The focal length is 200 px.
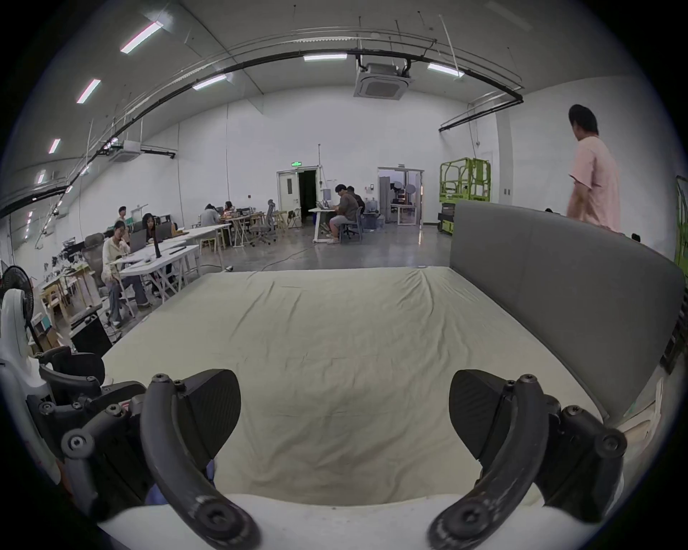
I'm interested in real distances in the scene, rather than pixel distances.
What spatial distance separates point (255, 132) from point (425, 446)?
8.430 metres

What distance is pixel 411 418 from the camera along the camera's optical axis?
41.1 cm

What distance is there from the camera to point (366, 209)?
6494 mm

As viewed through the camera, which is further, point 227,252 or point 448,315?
point 227,252

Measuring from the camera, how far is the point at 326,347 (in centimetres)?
69.3

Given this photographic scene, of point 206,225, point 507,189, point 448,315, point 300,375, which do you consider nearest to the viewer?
point 300,375

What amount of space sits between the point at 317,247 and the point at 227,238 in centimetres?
277.0

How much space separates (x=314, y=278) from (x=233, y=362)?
2.558ft

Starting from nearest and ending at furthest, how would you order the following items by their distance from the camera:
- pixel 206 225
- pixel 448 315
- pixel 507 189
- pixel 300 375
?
pixel 300 375 → pixel 448 315 → pixel 206 225 → pixel 507 189

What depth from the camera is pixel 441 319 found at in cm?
80.4

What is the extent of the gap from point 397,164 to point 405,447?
761.3 cm

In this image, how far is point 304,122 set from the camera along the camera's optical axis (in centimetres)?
572.1

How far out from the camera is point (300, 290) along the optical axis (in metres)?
1.135

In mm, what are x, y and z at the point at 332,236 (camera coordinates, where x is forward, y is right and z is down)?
(4723, -274, -922)

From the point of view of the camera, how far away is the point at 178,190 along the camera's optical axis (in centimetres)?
618.4

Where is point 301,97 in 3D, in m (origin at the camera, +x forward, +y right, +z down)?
(5.329, -1.500, -6.335)

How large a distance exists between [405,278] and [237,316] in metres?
0.982

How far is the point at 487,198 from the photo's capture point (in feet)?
13.371

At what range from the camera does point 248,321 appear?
0.843 metres

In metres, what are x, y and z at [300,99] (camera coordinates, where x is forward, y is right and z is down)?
(5.364, -1.536, -6.251)

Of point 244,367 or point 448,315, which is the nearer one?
point 244,367

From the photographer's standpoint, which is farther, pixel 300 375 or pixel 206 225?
pixel 206 225

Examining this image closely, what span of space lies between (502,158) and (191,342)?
28.246ft
